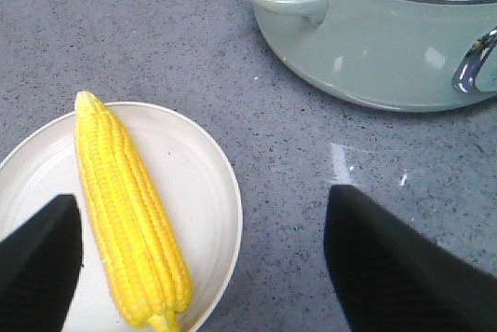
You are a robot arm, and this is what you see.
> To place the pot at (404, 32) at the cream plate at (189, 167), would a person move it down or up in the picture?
down
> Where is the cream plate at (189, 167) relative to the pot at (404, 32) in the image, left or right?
left
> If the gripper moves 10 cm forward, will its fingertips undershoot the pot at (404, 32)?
yes
